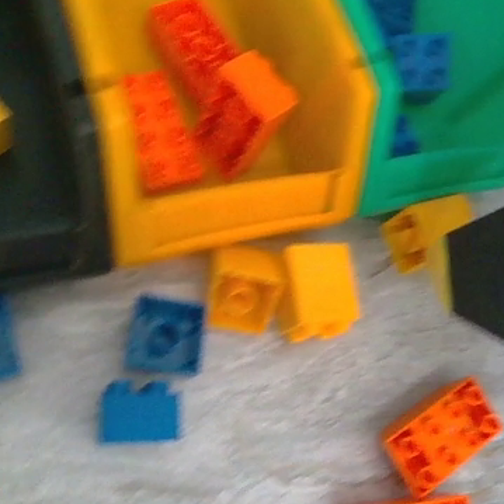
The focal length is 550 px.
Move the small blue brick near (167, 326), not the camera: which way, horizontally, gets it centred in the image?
right

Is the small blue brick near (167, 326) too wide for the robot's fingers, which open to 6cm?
nope

